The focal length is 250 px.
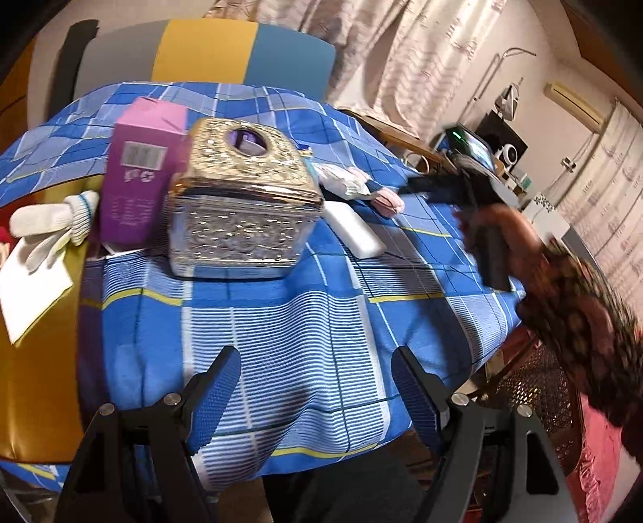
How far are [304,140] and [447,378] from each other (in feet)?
1.947

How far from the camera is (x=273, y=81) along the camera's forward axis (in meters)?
0.761

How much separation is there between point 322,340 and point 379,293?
11.8 centimetres

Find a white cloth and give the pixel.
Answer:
(28, 290)

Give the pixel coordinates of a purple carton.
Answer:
(137,181)

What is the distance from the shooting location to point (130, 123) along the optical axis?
4.37 inches

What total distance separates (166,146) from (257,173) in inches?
3.00

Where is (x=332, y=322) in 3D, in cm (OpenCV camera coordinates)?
(1.5, 3.7, 22.3)

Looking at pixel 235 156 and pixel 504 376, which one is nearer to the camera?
pixel 235 156

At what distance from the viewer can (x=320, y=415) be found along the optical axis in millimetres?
166

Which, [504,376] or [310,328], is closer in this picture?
[310,328]

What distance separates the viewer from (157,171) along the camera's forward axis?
150 millimetres

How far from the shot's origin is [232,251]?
0.191 m

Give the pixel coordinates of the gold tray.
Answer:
(36,382)

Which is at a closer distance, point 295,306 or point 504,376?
point 295,306

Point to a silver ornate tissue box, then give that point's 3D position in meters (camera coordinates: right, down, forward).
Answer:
(245, 201), at (-0.048, -0.055, 0.161)

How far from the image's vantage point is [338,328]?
0.223 meters

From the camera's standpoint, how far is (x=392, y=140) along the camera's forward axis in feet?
3.081

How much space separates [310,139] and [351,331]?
53.3 centimetres

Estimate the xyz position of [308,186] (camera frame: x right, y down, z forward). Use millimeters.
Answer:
(-6, -75, 185)

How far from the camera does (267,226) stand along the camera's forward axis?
0.183m
